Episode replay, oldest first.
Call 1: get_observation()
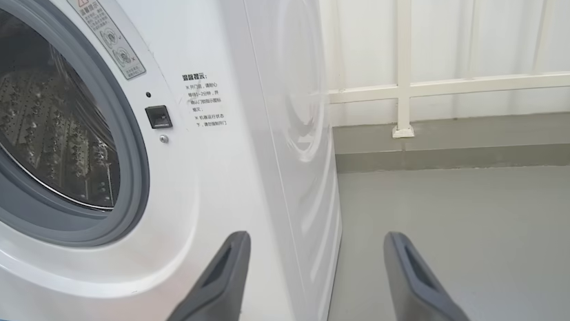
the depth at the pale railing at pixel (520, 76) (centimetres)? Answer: 91.8
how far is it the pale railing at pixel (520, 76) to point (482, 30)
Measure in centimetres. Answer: 17.0
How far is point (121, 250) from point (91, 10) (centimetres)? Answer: 28.2
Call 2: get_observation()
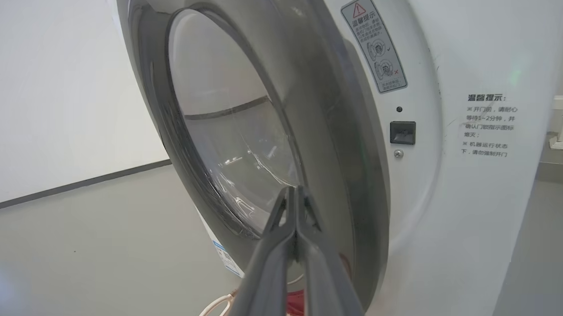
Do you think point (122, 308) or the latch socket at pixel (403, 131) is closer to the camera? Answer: latch socket at pixel (403, 131)
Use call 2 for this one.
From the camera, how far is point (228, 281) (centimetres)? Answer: 66.4
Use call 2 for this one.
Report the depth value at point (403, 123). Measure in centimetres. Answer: 20.9
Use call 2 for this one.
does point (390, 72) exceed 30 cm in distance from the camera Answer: no
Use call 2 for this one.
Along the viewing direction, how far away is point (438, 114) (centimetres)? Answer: 18.1
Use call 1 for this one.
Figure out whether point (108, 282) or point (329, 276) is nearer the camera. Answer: point (108, 282)
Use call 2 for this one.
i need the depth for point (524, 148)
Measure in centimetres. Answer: 15.1
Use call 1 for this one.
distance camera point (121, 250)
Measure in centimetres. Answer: 43.6
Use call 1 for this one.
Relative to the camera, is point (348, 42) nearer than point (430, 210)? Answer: no
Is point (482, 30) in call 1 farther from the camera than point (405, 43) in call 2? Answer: yes
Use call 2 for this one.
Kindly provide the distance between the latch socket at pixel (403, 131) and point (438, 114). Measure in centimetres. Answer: 3.5
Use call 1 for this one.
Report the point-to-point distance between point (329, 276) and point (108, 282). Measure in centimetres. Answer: 35.8
